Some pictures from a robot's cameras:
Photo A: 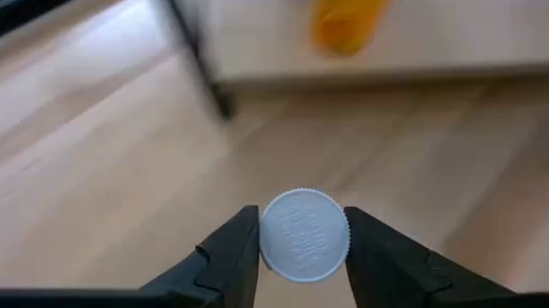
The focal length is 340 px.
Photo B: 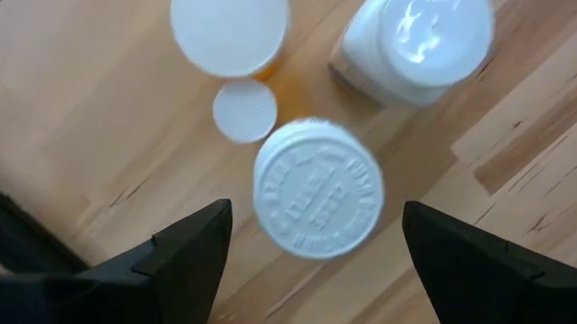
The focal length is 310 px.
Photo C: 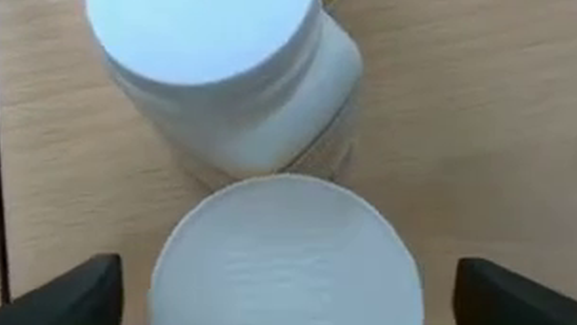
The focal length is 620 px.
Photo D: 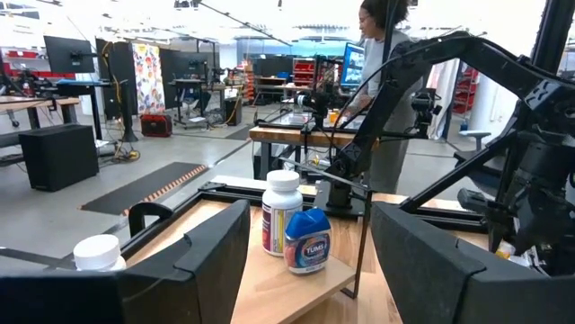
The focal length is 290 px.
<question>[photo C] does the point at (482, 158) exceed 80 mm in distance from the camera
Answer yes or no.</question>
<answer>yes</answer>
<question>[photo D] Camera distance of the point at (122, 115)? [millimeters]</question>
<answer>4186 mm</answer>
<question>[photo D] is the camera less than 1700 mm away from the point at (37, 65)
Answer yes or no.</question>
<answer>no</answer>
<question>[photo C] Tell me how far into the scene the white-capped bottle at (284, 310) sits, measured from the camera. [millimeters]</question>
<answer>99 mm</answer>
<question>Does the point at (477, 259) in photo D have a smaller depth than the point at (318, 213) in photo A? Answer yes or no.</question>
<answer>yes</answer>
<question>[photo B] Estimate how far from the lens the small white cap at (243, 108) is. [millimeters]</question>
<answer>137 mm</answer>
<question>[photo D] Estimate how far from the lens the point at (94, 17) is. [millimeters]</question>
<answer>4501 mm</answer>
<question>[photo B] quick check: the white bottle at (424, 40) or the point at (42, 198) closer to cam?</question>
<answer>the white bottle at (424, 40)</answer>
